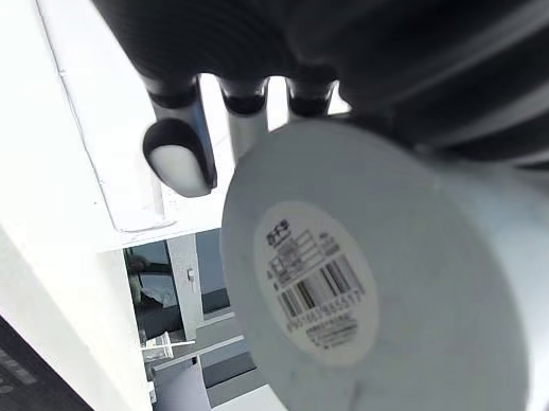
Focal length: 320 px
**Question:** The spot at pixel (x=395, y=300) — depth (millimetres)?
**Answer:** 74 millimetres

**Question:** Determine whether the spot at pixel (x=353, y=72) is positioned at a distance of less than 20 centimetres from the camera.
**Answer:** Yes

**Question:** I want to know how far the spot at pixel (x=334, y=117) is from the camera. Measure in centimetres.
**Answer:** 8.1 centimetres

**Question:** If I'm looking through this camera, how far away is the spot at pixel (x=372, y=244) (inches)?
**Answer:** 3.0 inches

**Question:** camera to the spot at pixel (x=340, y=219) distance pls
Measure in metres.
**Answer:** 0.081 metres

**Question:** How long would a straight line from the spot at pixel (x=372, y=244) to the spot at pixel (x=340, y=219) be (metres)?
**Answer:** 0.010 metres

